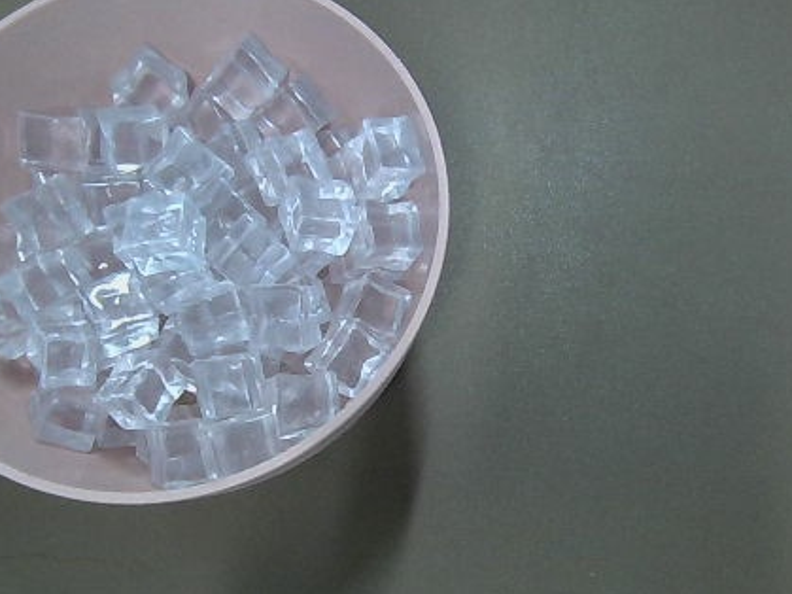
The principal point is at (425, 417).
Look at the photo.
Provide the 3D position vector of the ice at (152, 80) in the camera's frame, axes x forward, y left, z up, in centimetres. 35.1, 11.0, 13.5
